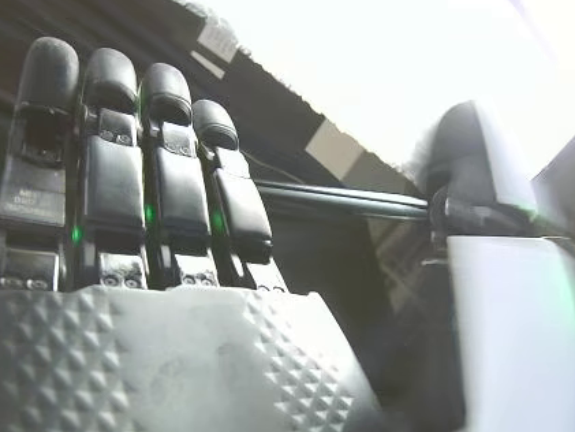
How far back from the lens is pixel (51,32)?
695 mm
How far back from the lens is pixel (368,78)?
535 mm
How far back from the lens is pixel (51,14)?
709 mm
